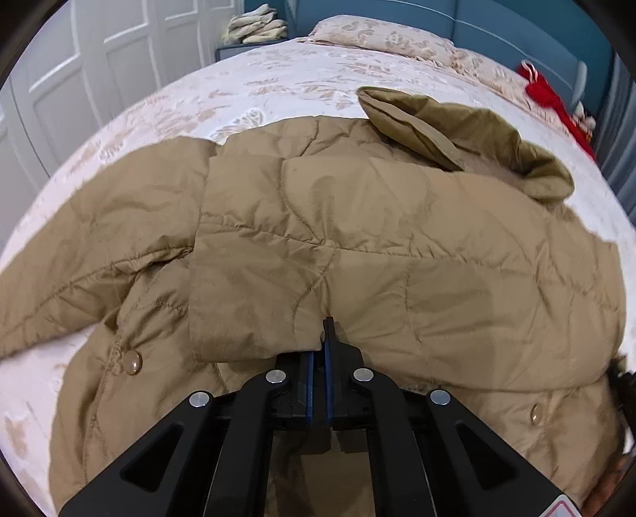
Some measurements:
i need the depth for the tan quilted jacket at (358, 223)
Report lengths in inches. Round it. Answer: 5 inches
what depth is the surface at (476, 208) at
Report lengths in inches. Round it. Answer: 5 inches
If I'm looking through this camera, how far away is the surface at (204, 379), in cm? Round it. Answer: 9 centimetres
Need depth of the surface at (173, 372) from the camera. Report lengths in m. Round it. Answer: 0.09 metres
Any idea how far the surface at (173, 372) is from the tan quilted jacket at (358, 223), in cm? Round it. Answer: 11 centimetres
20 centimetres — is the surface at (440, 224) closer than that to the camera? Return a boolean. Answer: true
